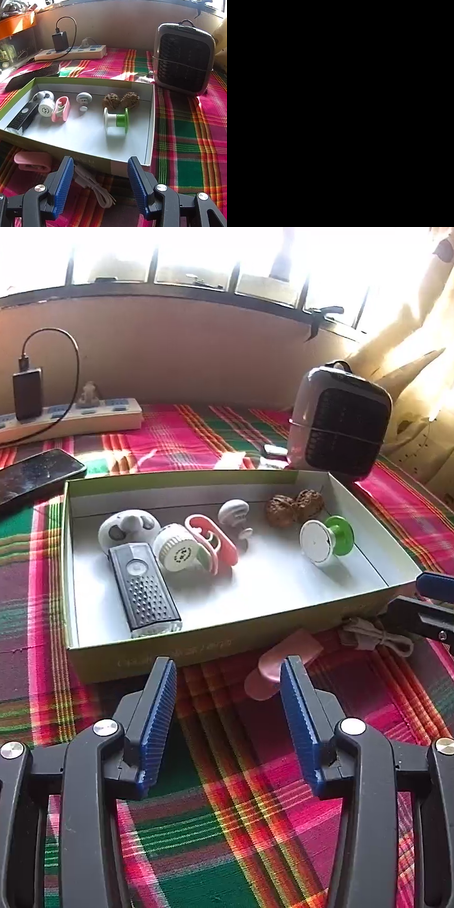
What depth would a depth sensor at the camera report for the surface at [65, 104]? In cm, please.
22.2
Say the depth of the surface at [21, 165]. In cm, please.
13.9
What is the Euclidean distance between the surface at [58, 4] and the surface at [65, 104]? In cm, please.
54.3
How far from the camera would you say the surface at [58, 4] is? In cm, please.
46.4
